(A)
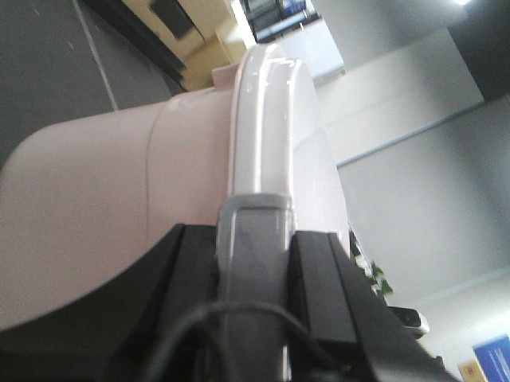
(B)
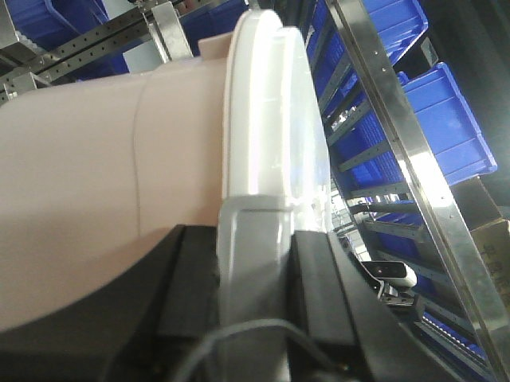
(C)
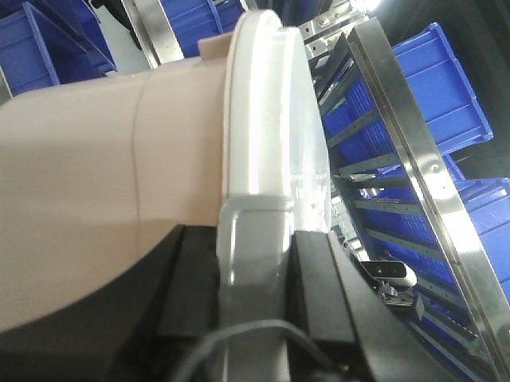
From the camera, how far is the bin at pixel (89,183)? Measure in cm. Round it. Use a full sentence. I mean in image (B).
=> The bin at pixel (89,183) appears at a camera distance of 12 cm.
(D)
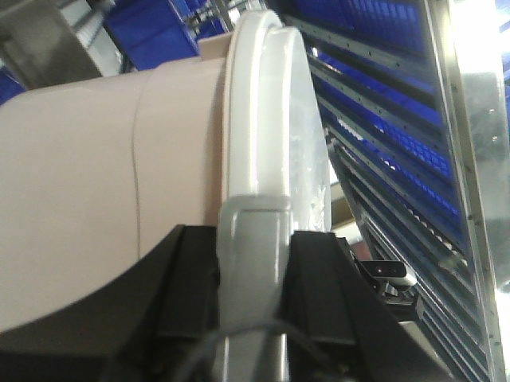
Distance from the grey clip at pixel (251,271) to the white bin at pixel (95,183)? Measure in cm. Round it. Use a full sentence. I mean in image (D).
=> The actual distance between the white bin at pixel (95,183) and the grey clip at pixel (251,271) is close to 8 cm.
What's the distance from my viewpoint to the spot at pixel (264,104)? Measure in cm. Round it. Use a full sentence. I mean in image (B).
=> The spot at pixel (264,104) appears at a camera distance of 10 cm.
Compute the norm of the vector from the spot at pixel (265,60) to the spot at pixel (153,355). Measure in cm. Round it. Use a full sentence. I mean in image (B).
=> The spot at pixel (153,355) lies at a distance from the spot at pixel (265,60) of about 8 cm.
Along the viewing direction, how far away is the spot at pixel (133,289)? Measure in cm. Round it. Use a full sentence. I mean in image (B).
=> Along the camera's viewing axis, the spot at pixel (133,289) is 7 cm out.
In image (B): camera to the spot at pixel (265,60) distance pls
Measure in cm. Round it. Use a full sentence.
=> Relative to the camera, the spot at pixel (265,60) sits at a depth of 11 cm.
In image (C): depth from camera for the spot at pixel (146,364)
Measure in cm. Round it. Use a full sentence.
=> The spot at pixel (146,364) sits 7 cm from the camera.
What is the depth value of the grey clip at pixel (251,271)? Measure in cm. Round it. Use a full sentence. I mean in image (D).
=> Along the camera's viewing axis, the grey clip at pixel (251,271) is 10 cm out.
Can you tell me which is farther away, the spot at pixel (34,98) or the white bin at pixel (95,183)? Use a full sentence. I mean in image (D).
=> Depth comparison of the spot at pixel (34,98) and the white bin at pixel (95,183): the farther is the spot at pixel (34,98).
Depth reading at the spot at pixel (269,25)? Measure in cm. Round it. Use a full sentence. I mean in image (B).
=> Measured from the camera, the spot at pixel (269,25) is 12 cm away.
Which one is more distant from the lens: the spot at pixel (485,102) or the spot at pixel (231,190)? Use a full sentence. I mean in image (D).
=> Of the spot at pixel (485,102) and the spot at pixel (231,190), the more distant from the viewpoint is the spot at pixel (485,102).
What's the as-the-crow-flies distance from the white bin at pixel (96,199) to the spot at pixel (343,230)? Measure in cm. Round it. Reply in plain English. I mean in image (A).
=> Straight-line distance, the white bin at pixel (96,199) to the spot at pixel (343,230): 15 cm.
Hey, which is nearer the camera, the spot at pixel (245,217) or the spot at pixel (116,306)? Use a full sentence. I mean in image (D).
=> Of the spot at pixel (245,217) and the spot at pixel (116,306), the camera is closer to the spot at pixel (116,306).
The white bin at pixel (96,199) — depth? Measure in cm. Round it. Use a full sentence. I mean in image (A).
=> The white bin at pixel (96,199) appears at a camera distance of 15 cm.
